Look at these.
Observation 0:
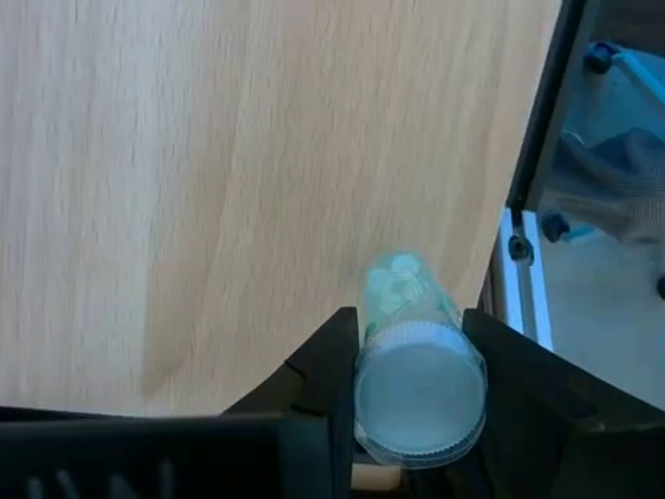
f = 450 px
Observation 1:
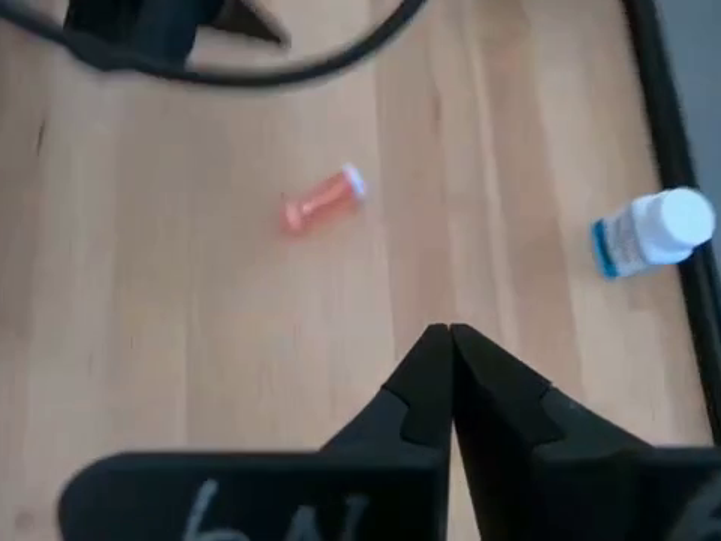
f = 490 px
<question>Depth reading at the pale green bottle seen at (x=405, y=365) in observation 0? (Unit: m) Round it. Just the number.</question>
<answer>0.08</answer>
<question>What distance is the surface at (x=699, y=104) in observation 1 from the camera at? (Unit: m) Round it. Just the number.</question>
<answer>1.44</answer>
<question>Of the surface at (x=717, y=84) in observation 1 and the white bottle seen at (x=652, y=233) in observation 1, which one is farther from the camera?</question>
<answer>surface at (x=717, y=84) in observation 1</answer>
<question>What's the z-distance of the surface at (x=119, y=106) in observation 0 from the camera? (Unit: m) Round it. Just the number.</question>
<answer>0.14</answer>
